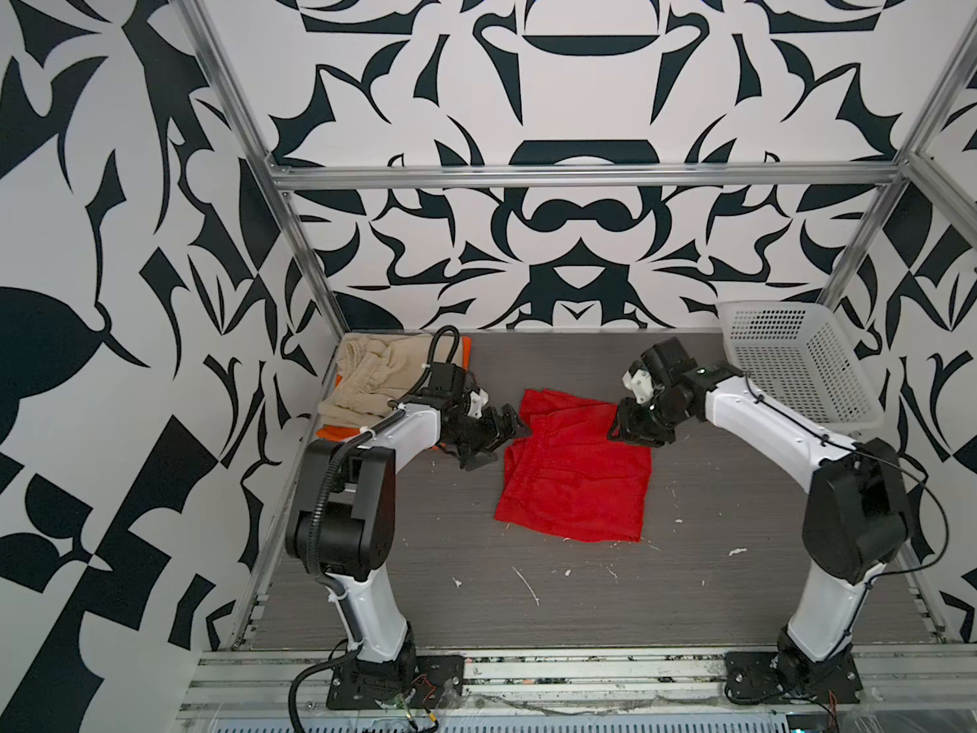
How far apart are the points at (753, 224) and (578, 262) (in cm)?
38.7
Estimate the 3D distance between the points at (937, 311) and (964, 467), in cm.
27.5
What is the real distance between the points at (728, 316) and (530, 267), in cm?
48.2
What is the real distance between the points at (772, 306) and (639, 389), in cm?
53.1
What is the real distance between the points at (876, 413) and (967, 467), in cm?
18.6
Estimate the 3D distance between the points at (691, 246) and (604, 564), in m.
0.710
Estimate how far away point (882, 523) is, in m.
0.511
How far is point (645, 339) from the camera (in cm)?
128.0
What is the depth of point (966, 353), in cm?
81.6
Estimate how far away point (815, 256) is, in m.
1.140
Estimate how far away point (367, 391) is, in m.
1.038
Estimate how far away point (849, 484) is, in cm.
49.0
